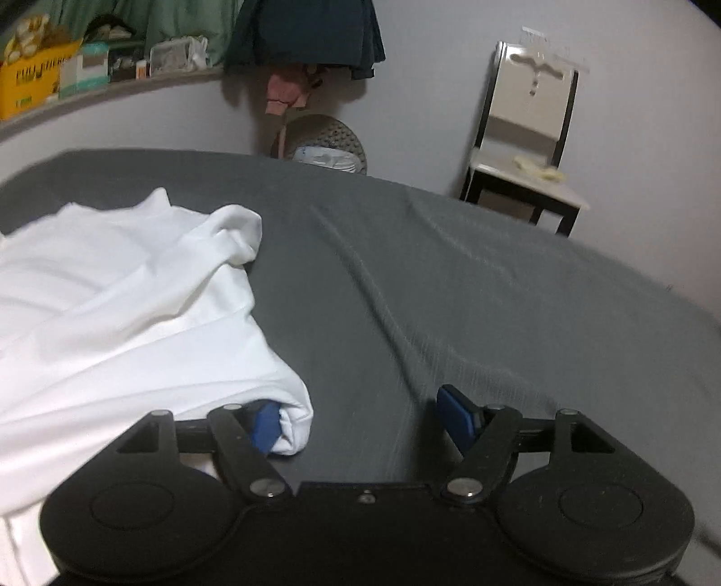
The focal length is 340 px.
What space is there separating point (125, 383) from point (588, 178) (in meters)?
1.647

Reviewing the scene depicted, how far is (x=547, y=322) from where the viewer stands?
0.262 meters

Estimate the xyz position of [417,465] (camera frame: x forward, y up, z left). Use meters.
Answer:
(0.151, -0.074, -0.025)

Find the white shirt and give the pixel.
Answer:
(113, 307)

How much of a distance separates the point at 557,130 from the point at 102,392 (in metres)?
1.562

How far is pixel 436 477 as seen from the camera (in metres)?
0.147

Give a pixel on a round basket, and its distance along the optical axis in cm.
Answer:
(329, 144), 141.0 cm

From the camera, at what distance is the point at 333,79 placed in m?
1.268

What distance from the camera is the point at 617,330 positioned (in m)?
0.277

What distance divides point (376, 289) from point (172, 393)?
16.3 cm

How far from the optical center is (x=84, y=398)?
106mm

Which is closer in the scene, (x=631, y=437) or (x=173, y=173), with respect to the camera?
(x=631, y=437)

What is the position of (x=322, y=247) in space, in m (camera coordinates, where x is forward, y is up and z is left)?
(0.285, 0.058, 0.037)

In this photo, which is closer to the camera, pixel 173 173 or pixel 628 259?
pixel 173 173

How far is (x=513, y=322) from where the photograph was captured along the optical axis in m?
0.253

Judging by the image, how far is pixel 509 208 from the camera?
1301 mm

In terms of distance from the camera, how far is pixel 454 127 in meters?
1.283

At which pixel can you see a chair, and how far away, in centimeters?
[528,105], 107.2 centimeters

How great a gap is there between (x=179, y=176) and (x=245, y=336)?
0.357m

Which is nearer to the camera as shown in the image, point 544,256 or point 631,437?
point 631,437

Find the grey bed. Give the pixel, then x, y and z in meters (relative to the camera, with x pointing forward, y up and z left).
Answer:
(451, 293), at (0.266, 0.016, -0.069)
